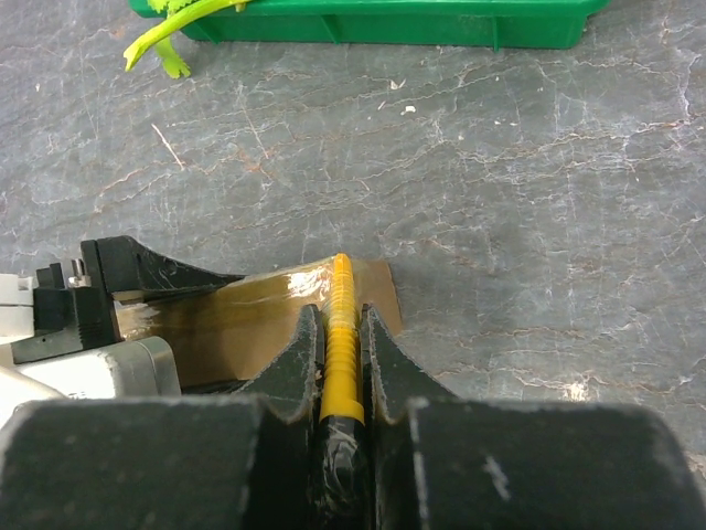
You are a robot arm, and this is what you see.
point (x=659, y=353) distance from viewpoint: 9 inches.
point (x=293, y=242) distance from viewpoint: 13 inches.
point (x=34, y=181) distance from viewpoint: 18 inches.
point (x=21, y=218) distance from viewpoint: 18 inches.
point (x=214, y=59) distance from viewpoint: 16 inches.
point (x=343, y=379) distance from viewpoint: 4 inches.
